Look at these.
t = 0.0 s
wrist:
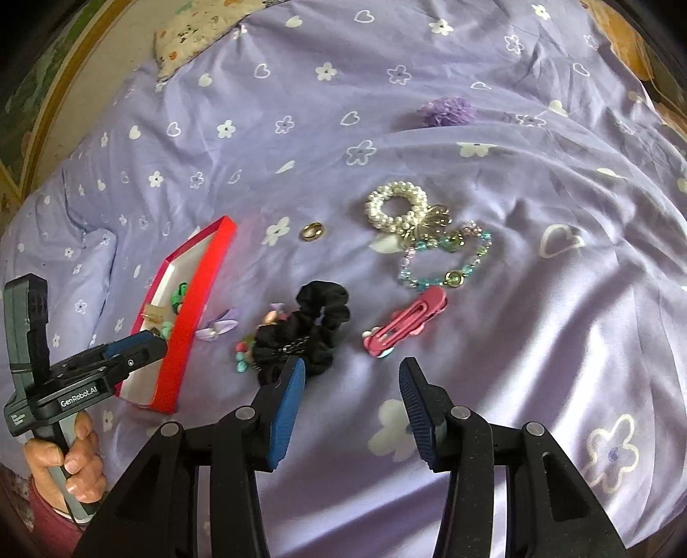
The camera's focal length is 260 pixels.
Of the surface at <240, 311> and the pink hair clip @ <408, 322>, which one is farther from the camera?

surface at <240, 311>

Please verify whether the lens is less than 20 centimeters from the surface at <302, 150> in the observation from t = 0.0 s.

No

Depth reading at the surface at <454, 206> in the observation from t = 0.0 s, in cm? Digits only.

19.9

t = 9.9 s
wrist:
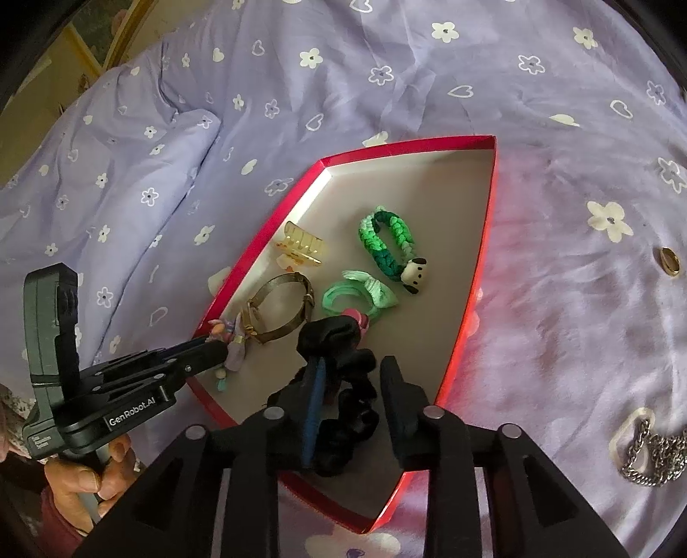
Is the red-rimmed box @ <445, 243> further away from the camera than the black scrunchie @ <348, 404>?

Yes

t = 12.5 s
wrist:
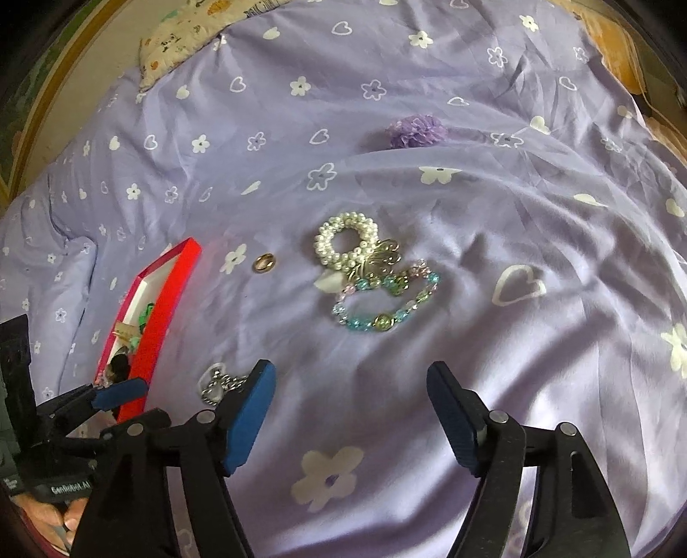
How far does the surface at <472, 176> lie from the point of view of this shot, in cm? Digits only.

19.8

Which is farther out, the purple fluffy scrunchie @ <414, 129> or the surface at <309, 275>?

purple fluffy scrunchie @ <414, 129>

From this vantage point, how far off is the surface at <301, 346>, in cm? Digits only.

18.3

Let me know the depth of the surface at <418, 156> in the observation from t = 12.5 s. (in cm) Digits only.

25.7

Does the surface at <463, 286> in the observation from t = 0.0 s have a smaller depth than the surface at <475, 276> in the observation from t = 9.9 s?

No

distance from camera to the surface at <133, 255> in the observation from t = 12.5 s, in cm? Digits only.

49.2

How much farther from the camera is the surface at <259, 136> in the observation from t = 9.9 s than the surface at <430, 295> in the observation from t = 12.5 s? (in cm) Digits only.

27.2

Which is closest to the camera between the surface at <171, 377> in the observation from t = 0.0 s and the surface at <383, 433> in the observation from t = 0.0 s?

surface at <383, 433> in the observation from t = 0.0 s

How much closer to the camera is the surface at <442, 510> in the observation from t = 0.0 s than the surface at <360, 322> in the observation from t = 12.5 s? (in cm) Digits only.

9.2

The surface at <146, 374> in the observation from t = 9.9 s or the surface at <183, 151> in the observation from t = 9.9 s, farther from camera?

surface at <183, 151> in the observation from t = 9.9 s

